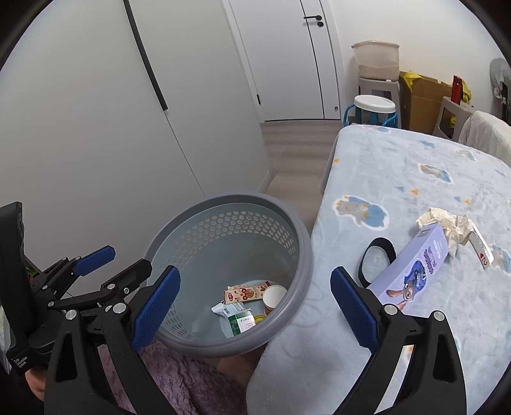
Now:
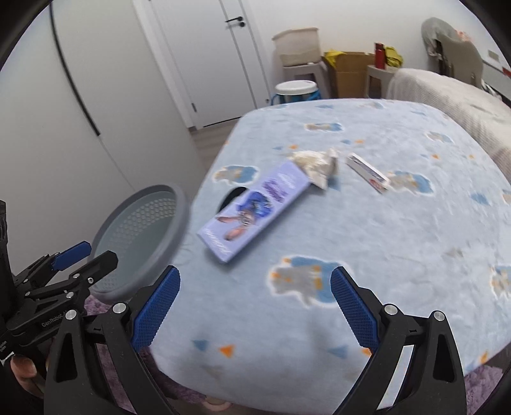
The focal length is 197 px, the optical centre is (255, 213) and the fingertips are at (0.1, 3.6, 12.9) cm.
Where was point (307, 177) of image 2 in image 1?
[447, 246]
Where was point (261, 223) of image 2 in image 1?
[416, 297]
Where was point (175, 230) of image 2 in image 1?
[303, 280]
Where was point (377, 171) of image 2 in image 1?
[486, 246]
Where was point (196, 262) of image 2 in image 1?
[328, 328]
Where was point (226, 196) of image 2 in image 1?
[366, 246]
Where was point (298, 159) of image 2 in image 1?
[441, 222]
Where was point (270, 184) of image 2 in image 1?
[428, 253]
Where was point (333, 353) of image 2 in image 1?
out of view
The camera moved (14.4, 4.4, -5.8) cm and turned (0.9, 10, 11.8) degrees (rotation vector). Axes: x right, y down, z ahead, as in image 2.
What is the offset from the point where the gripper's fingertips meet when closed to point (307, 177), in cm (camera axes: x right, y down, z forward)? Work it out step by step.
In image 1: (447, 246)
Lens distortion: too large to triangulate
Depth ≈ 24.7 cm
Right of the camera ≈ 6.7 cm
Down from the camera ≈ -4.8 cm
From the fingertips = (right, down, depth) - fingertips = (6.7, -4.8, 24.7) - (0.1, 3.6, 12.9) = (6.6, -8.4, 11.8) cm
Would closing now pinch that exact spot? no
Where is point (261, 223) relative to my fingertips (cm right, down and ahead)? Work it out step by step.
In image 1: (416, 297)
Lens distortion: too large to triangulate
Depth ≈ 21.7 cm
Right of the camera = (x - centre x) * depth / focal length = (261 - 255) * 21.7 / 197 = 0.7 cm
Down from the camera = (y - centre y) * depth / focal length = (223 - 213) * 21.7 / 197 = 1.1 cm
From the fingertips = (right, down, depth) - fingertips = (0.7, 1.1, 21.7) - (0.1, 3.6, 12.9) = (0.6, -2.5, 8.8) cm
Would closing now pinch that exact spot? no
